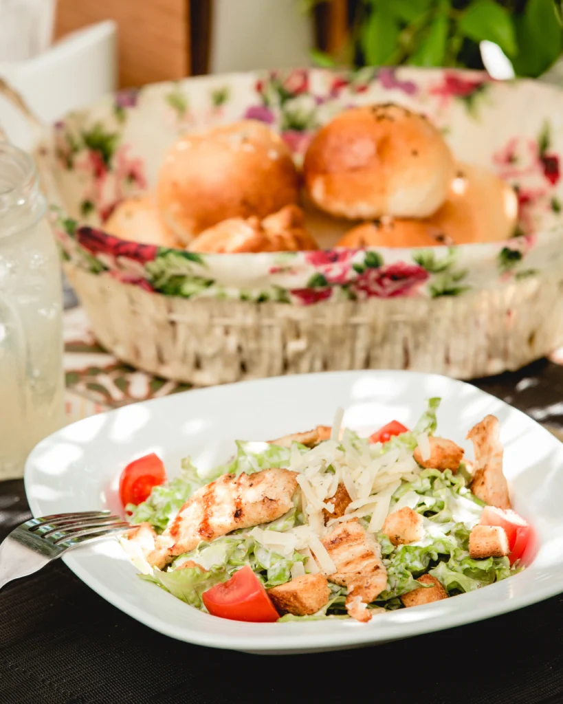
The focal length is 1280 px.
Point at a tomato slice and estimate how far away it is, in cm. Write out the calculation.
Pixel: (240, 599)
Edges: (203, 592), (273, 605)
Size in pixels = √((273 − 203)² + (605 − 592)²) = 71 px
True size ≈ 3.1 cm
Distance = focal length × true size / size in pixels = 1280 × 3.1 / 71 = 55.9 cm
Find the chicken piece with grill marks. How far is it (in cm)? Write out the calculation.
Pixel: (226, 510)
Edges: (147, 557), (296, 475)
Size in pixels = √((296 − 147)² + (557 − 475)²) = 170 px
True size ≈ 8.0 cm
Distance = focal length × true size / size in pixels = 1280 × 8.0 / 170 = 60.2 cm
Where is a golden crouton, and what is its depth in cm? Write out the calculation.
Pixel: (301, 595)
Edges: (272, 601), (328, 588)
Size in pixels = √((328 − 272)² + (601 − 588)²) = 57 px
True size ≈ 2.5 cm
Distance = focal length × true size / size in pixels = 1280 × 2.5 / 57 = 56.1 cm
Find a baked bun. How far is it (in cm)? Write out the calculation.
Pixel: (378, 164)
Edges: (303, 166), (452, 164)
Size in pixels = √((452 − 303)² + (166 − 164)²) = 149 px
True size ≈ 10.2 cm
Distance = focal length × true size / size in pixels = 1280 × 10.2 / 149 = 87.6 cm
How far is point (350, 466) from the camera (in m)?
0.623
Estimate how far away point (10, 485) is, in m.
0.724
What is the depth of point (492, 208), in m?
0.914
